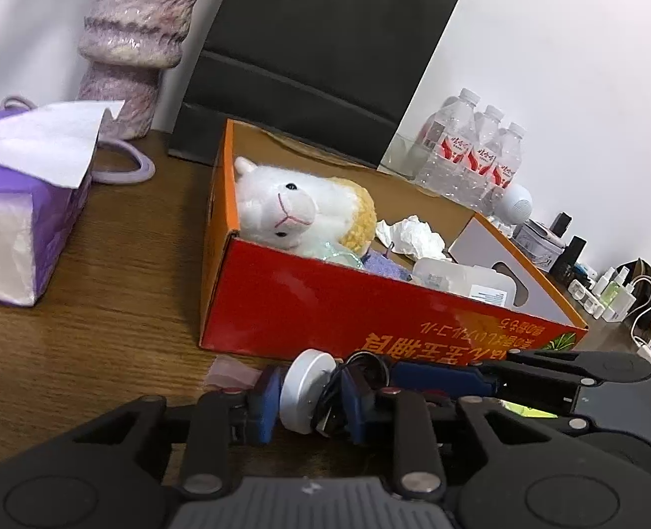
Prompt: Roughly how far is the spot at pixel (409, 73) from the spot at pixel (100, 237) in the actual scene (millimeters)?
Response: 380

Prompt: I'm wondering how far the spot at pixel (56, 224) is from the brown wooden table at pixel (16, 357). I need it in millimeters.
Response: 75

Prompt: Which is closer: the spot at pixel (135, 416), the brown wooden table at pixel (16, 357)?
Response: spot at pixel (135, 416)

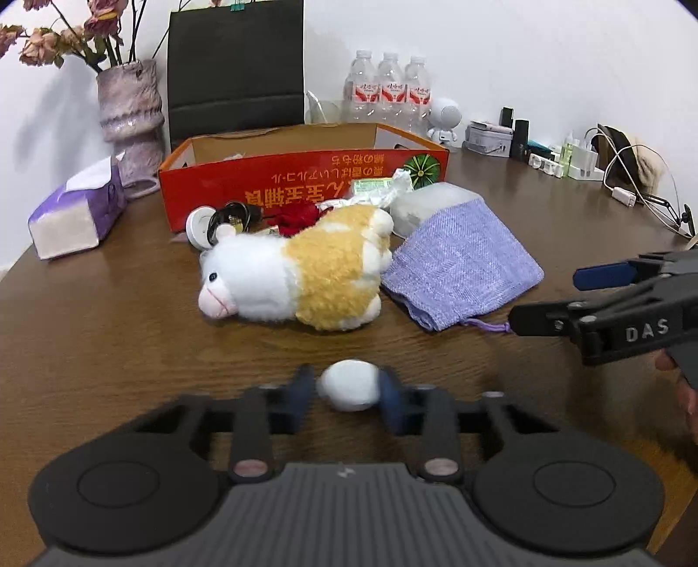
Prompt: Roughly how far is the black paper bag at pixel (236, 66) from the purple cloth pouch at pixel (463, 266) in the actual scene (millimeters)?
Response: 524

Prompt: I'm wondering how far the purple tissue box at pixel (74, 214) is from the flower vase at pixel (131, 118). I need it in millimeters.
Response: 293

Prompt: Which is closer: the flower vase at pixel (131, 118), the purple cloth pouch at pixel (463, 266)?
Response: purple cloth pouch

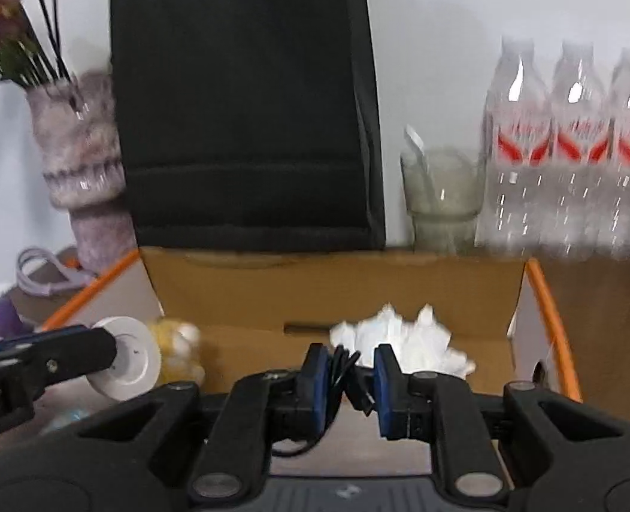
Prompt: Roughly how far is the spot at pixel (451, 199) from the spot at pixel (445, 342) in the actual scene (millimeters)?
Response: 193

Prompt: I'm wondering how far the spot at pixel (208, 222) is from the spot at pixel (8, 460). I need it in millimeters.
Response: 390

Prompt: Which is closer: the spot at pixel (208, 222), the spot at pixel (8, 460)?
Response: spot at pixel (8, 460)

